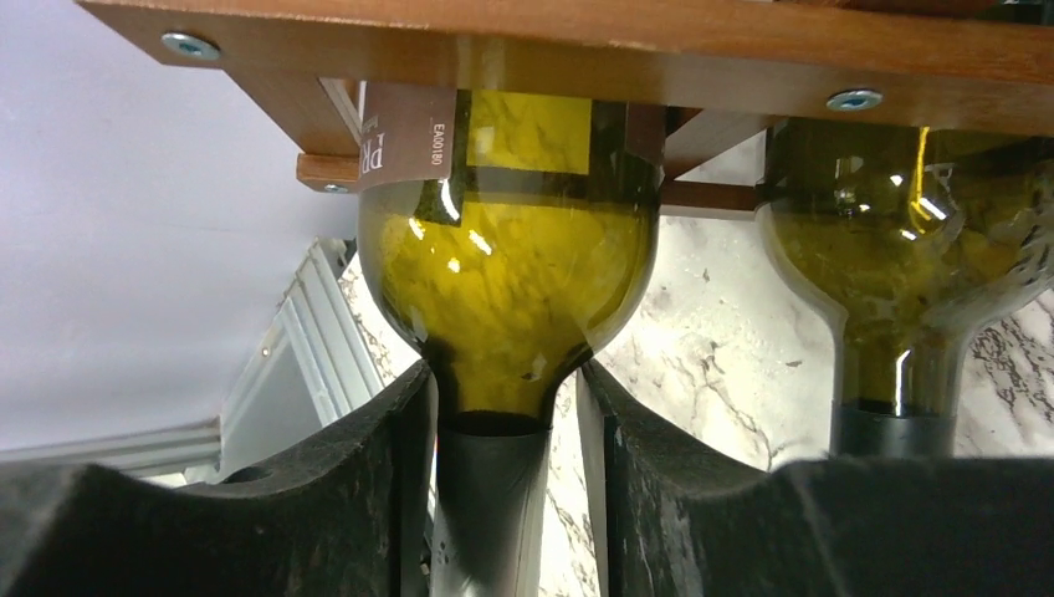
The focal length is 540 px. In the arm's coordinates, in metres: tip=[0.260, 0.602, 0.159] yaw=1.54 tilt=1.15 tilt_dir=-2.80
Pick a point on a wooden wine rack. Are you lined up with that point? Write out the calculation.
Wooden wine rack: pixel (745, 61)
Going straight down, the gripper lands at: (704, 372)
Error right in the image ≈ 0.079 m
Error up in the image ≈ 0.042 m
Image right, in the arm's axes = (cos(yaw), sin(yaw)) = (cos(1.54), sin(1.54)) = (0.031, 1.000)
Image up, in the arm's axes = (-sin(yaw), cos(yaw)) = (-1.000, 0.031)
Move = error right × image right + error up × image up = 0.079 × (0.031, 1.000) + 0.042 × (-1.000, 0.031) = (-0.040, 0.080) m
Target = tip + move = (0.260, 0.602) + (-0.040, 0.080) = (0.220, 0.682) m
Length of the move = √((-0.040)² + 0.080²) = 0.089 m
Lined up (within 0.02 m)? 0.089 ≥ 0.02, so no
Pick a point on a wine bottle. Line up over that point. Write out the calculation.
Wine bottle: pixel (513, 177)
Going straight down, the gripper lands at: (704, 372)
Error right in the image ≈ 0.033 m (measured in the arm's xy plane; from this camera angle, the point appears left of the landing spot)
Error up in the image ≈ 0.037 m
Image right, in the arm's axes = (cos(yaw), sin(yaw)) = (cos(1.54), sin(1.54)) = (0.031, 1.000)
Image up, in the arm's axes = (-sin(yaw), cos(yaw)) = (-1.000, 0.031)
Move = error right × image right + error up × image up = 0.033 × (0.031, 1.000) + 0.037 × (-1.000, 0.031) = (-0.036, 0.034) m
Target = tip + move = (0.260, 0.602) + (-0.036, 0.034) = (0.224, 0.636) m
Length of the move = √((-0.036)² + 0.034²) = 0.050 m
Lined up to begin with (within 0.02 m)? 0.050 ≥ 0.02, so no
